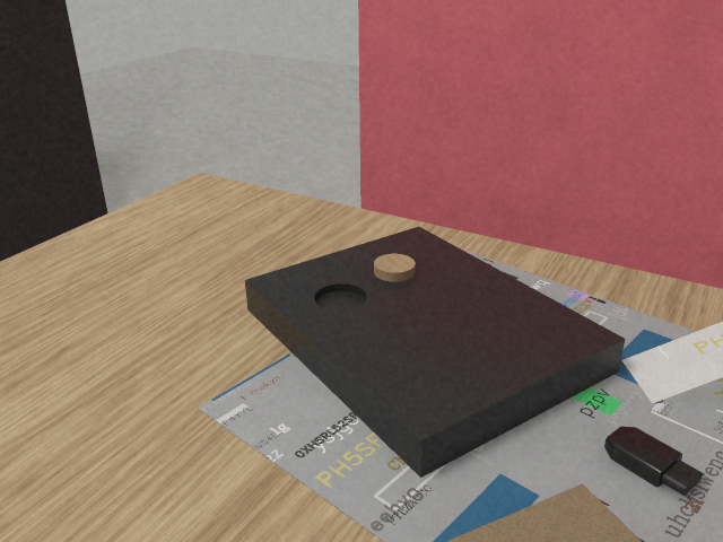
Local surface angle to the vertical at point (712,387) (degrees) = 1
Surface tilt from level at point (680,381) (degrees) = 23
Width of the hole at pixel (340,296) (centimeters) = 3
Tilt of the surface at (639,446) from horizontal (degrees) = 0
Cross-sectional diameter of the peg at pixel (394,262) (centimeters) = 3
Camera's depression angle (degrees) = 28
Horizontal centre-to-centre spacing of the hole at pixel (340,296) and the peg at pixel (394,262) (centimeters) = 5
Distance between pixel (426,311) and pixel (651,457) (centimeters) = 15
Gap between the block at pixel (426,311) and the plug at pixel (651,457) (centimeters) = 4
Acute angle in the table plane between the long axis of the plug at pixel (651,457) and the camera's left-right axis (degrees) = 50
